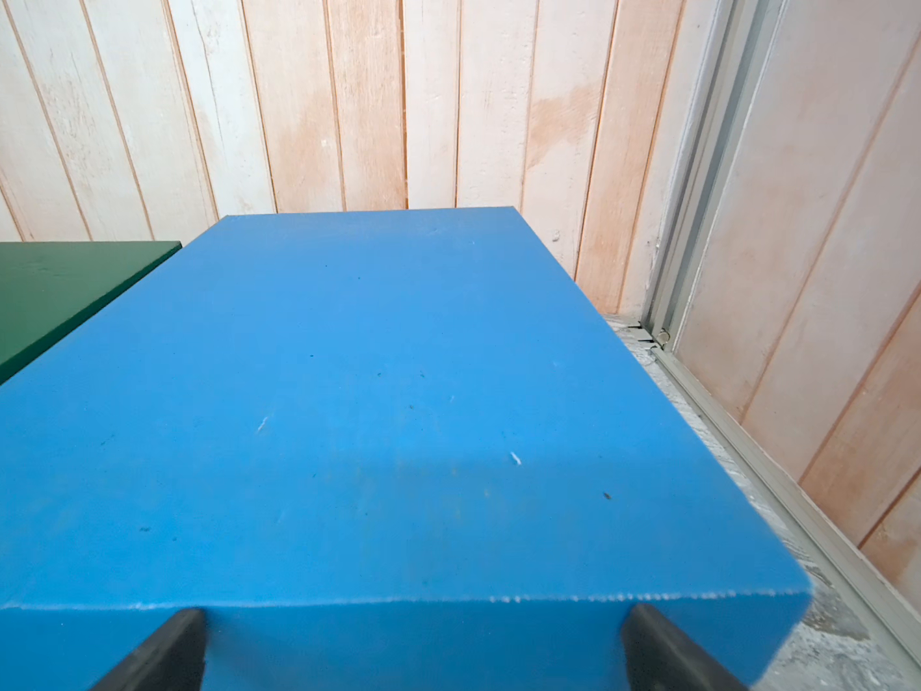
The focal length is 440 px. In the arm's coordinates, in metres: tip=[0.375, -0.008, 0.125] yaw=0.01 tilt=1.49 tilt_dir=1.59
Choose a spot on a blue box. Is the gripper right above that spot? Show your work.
Blue box: pixel (324, 418)
Where the gripper would land: (421, 634)
Gap right in the picture ≈ -0.031 m
Gap up in the picture ≈ 0.061 m
Picture right, in the arm's axes = (cos(yaw), sin(yaw)) = (cos(0.01), sin(0.01)) = (1.000, 0.010)
Picture up, in the arm's axes = (-sin(yaw), cos(yaw)) = (-0.010, 1.000)
Move = gap right * picture right + gap up * picture up = -0.031 * (1.000, 0.010) + 0.061 * (-0.010, 1.000) = (-0.032, 0.061) m
New position = tip + move = (0.375, -0.008) + (-0.032, 0.061) = (0.343, 0.053) m
Distance to move = sqrt((-0.032)^2 + 0.061^2) = 0.069 m
Lined up (within 0.02 m)? 0.069 >= 0.02, so no
